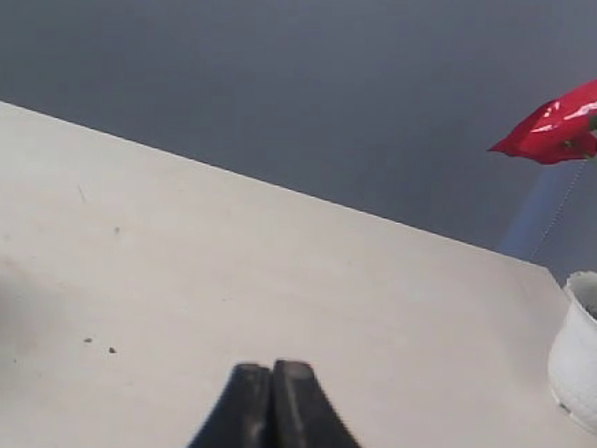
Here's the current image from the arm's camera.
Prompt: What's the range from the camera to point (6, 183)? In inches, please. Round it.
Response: 21

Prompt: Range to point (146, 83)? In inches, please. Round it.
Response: 37

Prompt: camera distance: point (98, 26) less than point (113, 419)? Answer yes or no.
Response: No

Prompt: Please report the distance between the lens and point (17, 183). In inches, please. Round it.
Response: 21

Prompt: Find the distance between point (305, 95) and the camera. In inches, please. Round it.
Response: 37

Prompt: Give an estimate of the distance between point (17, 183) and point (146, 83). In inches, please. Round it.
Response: 17

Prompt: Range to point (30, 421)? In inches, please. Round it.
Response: 14

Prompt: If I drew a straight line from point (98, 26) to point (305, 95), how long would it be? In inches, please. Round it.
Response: 11

